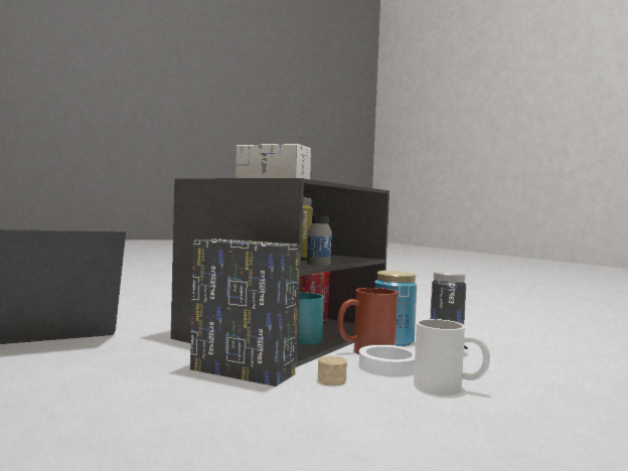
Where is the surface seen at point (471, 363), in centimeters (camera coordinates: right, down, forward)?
(27.0, 22.0, 86.4)

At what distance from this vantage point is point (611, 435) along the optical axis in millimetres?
593

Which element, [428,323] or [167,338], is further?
[167,338]

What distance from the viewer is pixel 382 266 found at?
1078mm

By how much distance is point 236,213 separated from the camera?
0.862 meters

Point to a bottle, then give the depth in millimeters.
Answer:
[319, 242], 901 millimeters

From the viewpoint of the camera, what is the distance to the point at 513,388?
743mm

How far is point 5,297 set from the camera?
0.839 m

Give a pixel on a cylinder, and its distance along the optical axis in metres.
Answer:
(332,370), 0.726 metres

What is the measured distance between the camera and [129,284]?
1.597 metres

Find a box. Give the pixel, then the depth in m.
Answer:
(273,161), 0.930 m

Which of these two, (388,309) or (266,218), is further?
(388,309)

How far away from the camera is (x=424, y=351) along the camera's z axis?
0.717 meters

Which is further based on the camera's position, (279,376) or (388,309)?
(388,309)

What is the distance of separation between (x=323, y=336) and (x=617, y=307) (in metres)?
1.028

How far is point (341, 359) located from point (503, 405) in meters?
0.230

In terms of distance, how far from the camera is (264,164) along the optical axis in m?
0.938

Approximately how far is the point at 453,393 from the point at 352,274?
44.4 cm

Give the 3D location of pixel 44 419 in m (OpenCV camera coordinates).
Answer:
(-0.310, 0.211, 0.581)

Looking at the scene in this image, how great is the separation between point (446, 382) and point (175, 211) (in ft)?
1.842
